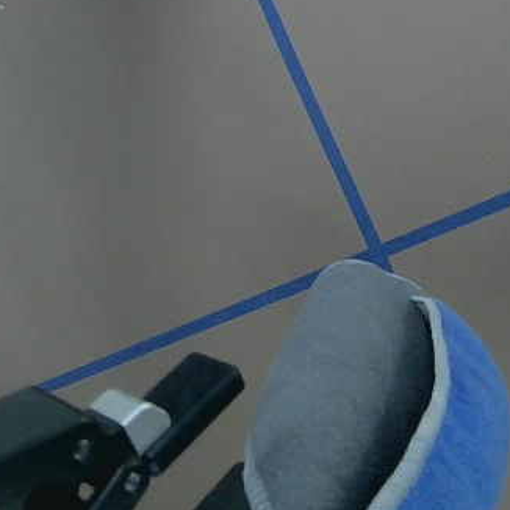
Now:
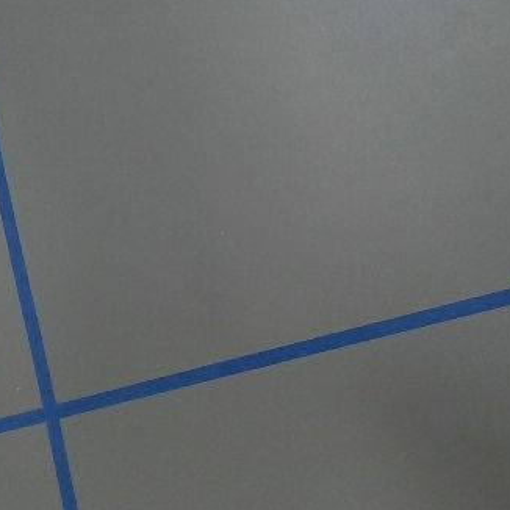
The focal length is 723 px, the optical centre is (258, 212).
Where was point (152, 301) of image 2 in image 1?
[464, 128]
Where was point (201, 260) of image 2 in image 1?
[509, 79]
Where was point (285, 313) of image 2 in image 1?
out of view
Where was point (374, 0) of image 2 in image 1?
out of view
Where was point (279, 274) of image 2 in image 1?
out of view
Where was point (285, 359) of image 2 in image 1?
out of view
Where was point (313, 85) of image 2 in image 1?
out of view
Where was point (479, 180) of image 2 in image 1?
out of view
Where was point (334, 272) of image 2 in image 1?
out of view
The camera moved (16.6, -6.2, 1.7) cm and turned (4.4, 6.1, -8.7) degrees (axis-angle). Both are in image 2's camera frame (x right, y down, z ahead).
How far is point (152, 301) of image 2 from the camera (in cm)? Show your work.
Match in image 1: (464, 128)
Lens distortion: small
Corrected for the turn = (464, 128) rotated by (-4.4, -6.1, 8.7) degrees = (388, 210)
Shift in x = 388 - 152 = 236 px
Pixels from centre = 388 - 258 = 130 px
Depth = (focal length * move right - pixels from centre * move ahead) / shift = (723 * 16.6 - 130 * 1.7) / 236 = (12001.8 - 221) / 236 = 11780.8 / 236 = 49.9 cm
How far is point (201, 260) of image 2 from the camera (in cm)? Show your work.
Match in image 1: (509, 79)
Lens distortion: small
Corrected for the turn = (509, 79) rotated by (-4.4, -6.1, 8.7) degrees = (436, 171)
Shift in x = 436 - 201 = 235 px
Pixels from centre = 436 - 258 = 178 px
Depth = (focal length * move right - pixels from centre * move ahead) / shift = (723 * 16.6 - 178 * 1.7) / 235 = (12001.8 - 302.6) / 235 = 11699.2 / 235 = 49.8 cm
